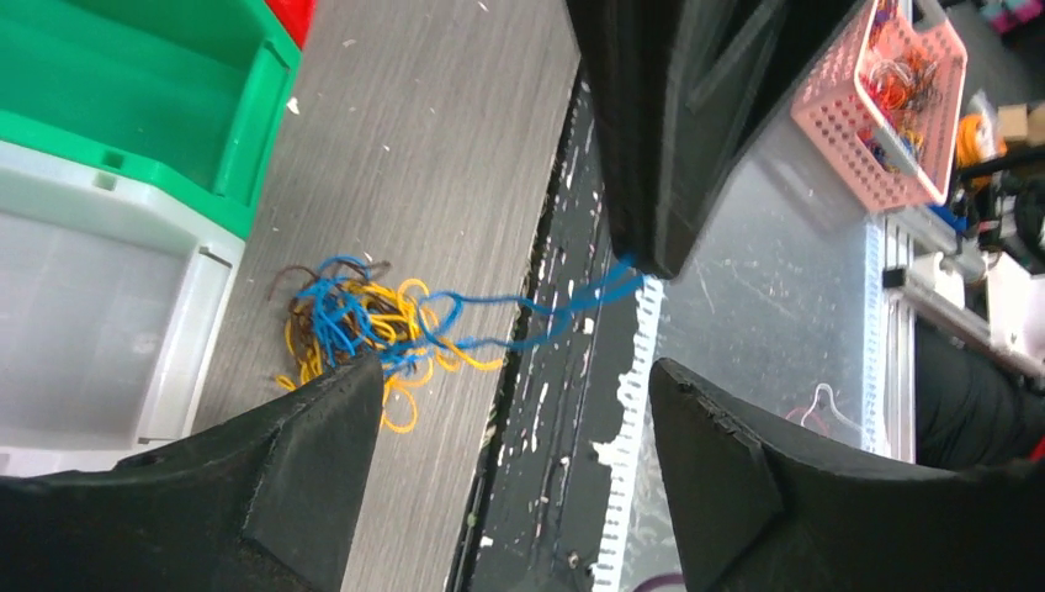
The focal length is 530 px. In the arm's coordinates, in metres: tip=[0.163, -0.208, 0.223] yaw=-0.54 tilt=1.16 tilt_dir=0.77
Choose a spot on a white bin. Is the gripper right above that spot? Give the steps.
White bin: at (117, 264)
Where the gripper would land: (348, 392)
Gap right in the image ~ -0.125 m
Gap up in the image ~ 0.063 m
Image right, in the arm's axes = (cos(yaw), sin(yaw)) = (cos(-0.54), sin(-0.54)) = (0.858, -0.514)
Image up, in the arm's axes = (-sin(yaw), cos(yaw)) = (0.514, 0.858)
Move = gap right * image right + gap up * image up = -0.125 * (0.858, -0.514) + 0.063 * (0.514, 0.858) = (-0.075, 0.118) m
New position = tip + move = (0.163, -0.208) + (-0.075, 0.118) = (0.088, -0.090) m
Distance to move = sqrt((-0.075)**2 + 0.118**2) = 0.140 m
Lined up (within 0.02 m)? 0.140 >= 0.02, so no
